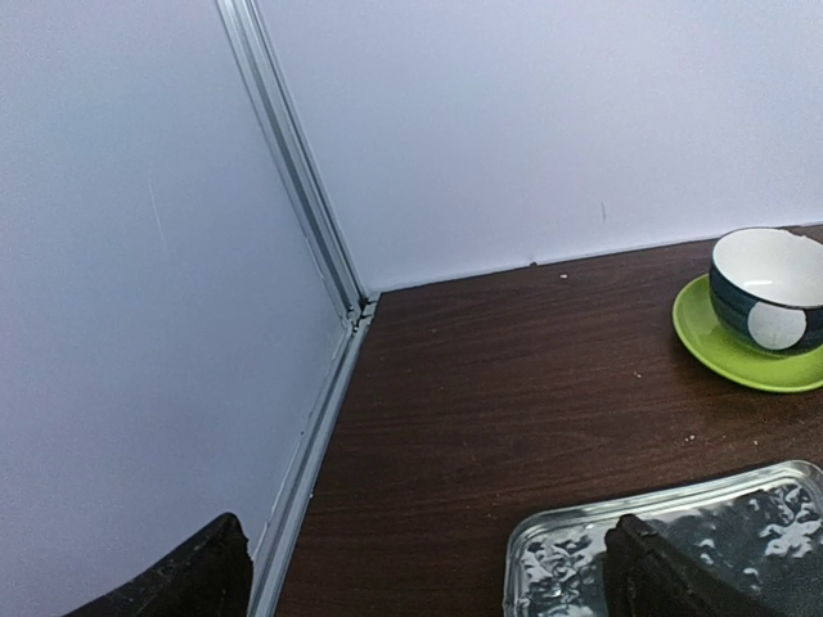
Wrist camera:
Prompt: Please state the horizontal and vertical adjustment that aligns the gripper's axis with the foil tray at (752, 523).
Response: 174 mm to the right, then 80 mm down

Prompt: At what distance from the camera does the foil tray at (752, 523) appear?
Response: ~166 mm

